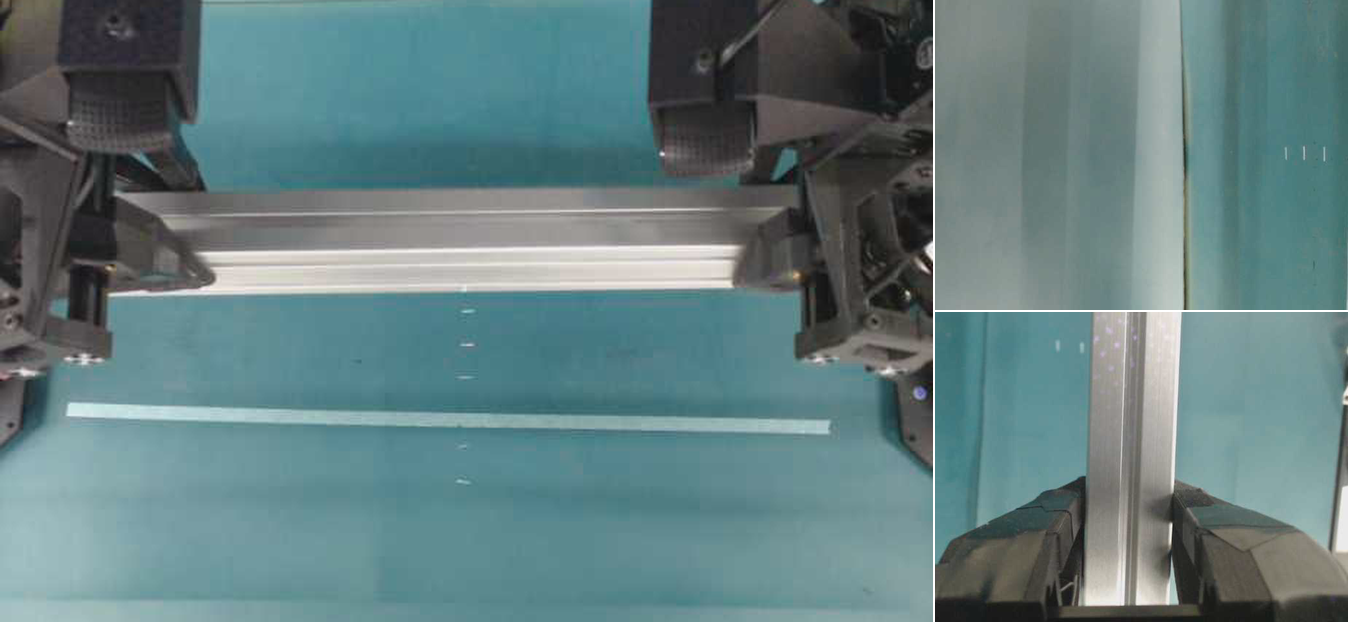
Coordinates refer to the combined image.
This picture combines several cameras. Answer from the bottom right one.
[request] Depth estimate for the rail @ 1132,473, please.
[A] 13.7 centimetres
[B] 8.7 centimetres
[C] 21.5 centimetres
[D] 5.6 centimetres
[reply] [A] 13.7 centimetres
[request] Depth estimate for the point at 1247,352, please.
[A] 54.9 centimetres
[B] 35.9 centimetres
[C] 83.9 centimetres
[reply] [A] 54.9 centimetres
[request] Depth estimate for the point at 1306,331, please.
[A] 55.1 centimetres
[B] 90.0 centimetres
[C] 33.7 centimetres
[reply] [A] 55.1 centimetres
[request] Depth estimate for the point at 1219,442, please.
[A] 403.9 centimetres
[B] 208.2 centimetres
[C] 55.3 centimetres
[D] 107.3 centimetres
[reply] [C] 55.3 centimetres
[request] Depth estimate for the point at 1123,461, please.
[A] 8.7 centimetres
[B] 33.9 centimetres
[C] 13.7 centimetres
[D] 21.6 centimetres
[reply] [C] 13.7 centimetres
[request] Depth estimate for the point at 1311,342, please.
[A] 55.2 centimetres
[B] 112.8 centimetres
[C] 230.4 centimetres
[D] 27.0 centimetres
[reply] [A] 55.2 centimetres
